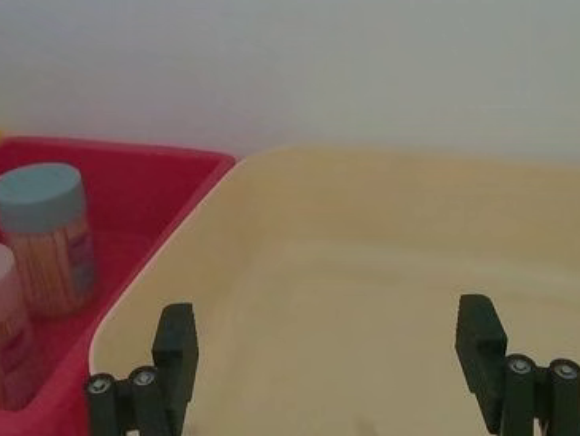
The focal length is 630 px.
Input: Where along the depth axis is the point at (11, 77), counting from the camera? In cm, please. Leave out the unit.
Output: 44.4
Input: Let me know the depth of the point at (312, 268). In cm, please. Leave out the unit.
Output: 41.7
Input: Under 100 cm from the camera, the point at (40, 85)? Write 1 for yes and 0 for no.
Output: 1
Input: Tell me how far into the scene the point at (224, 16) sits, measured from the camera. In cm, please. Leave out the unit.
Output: 37.8
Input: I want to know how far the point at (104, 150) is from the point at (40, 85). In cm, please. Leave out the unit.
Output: 7.2
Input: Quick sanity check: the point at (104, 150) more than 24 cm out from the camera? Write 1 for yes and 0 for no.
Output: 1
